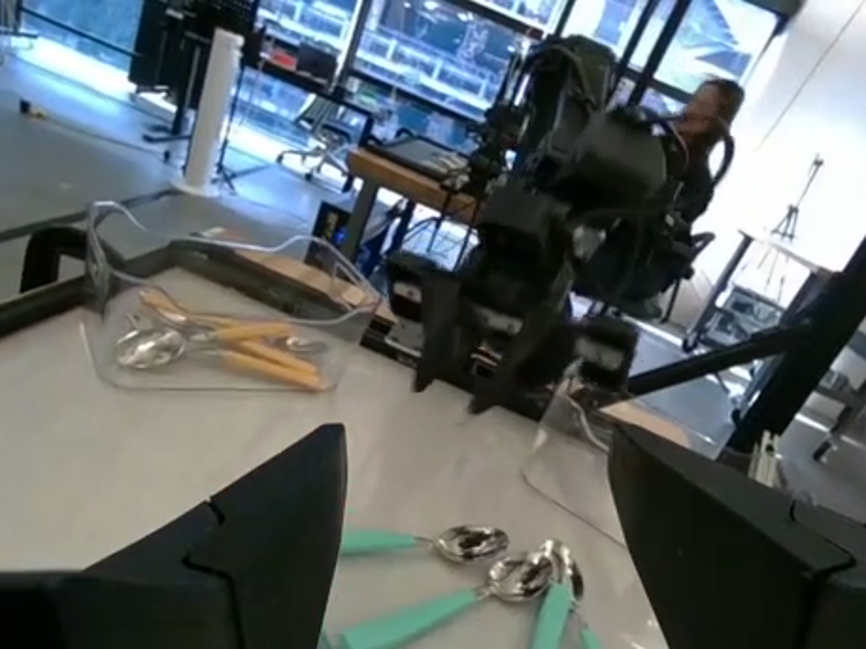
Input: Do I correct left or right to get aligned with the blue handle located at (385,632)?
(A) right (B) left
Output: (B) left
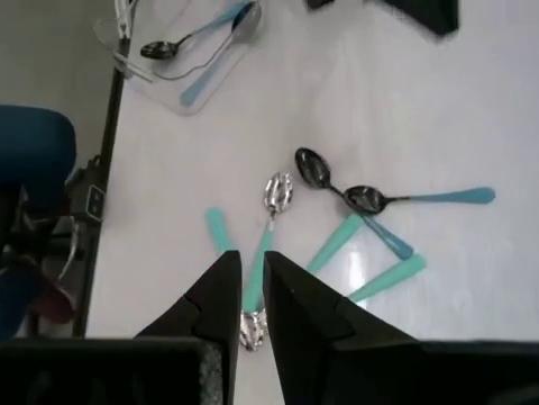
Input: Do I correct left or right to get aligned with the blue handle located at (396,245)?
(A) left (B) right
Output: (B) right
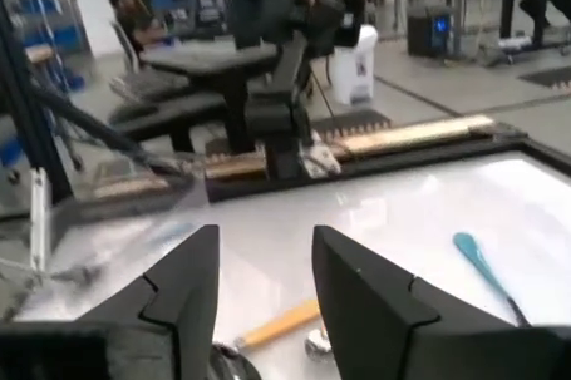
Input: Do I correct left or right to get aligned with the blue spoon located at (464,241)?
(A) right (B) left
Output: (A) right
